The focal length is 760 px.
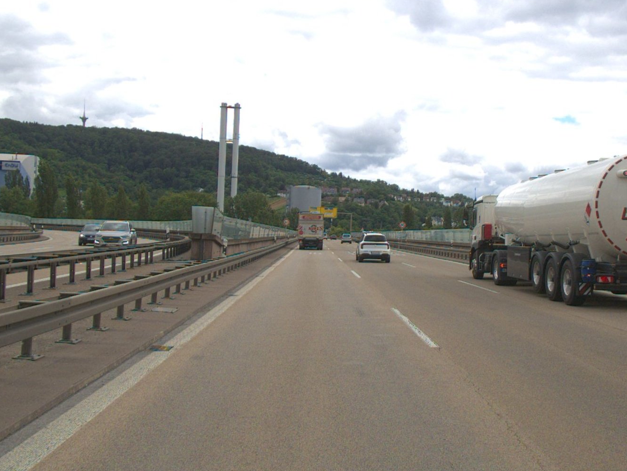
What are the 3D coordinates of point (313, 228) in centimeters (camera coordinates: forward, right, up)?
(7621, -1, 64)

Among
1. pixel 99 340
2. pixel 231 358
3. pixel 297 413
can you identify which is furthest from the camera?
pixel 99 340

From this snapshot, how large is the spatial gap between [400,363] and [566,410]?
2.77 metres

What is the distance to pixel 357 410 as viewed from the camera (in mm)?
6790

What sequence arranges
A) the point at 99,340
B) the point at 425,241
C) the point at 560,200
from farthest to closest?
the point at 425,241 > the point at 560,200 > the point at 99,340

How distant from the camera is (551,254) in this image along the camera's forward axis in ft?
64.4

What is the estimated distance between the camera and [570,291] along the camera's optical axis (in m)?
18.0

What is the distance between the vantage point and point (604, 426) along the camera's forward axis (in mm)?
6238

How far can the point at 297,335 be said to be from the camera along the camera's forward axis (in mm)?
11857

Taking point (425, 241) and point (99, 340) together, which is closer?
point (99, 340)

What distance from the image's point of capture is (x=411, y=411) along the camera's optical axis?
6740 mm

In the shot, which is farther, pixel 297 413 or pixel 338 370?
pixel 338 370

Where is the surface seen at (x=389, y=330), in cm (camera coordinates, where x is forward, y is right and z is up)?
(1244, 124, -148)

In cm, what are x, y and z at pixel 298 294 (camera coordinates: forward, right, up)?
(1973, -38, -146)

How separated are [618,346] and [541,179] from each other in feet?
39.6

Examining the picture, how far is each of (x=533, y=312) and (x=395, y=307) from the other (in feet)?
9.61

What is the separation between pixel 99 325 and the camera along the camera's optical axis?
11.3 m

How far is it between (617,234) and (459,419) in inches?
435

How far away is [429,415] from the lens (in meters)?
6.62

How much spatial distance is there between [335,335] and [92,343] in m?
3.71

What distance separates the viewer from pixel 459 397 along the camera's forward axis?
7.26m

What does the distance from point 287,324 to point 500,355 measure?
4.45 metres

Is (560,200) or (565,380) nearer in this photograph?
(565,380)
